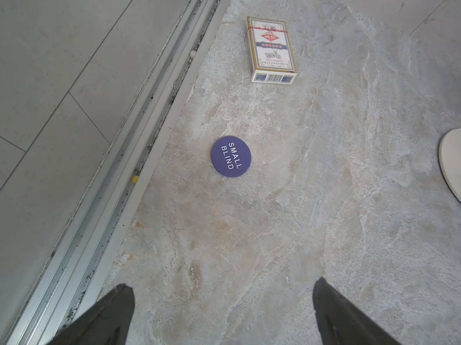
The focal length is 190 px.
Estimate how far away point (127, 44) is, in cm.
22.6
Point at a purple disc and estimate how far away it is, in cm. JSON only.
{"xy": [231, 153], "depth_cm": 22.1}
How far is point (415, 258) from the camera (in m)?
0.228
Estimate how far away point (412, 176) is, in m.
0.263
